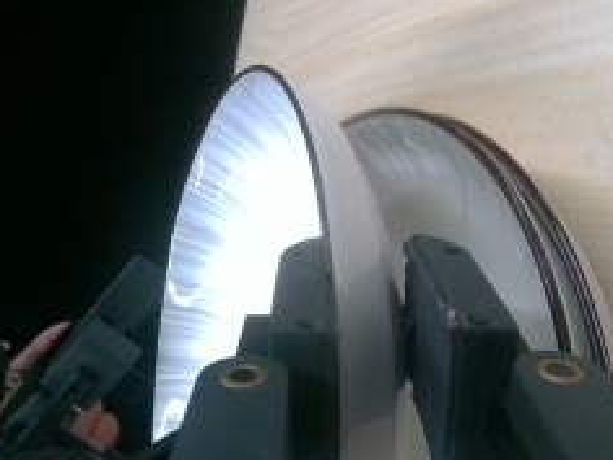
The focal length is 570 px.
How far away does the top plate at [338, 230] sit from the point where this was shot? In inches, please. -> Depth: 3.6 in.
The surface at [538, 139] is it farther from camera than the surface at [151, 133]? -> nope
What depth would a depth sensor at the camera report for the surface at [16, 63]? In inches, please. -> About 41.2 in.
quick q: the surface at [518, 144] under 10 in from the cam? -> yep
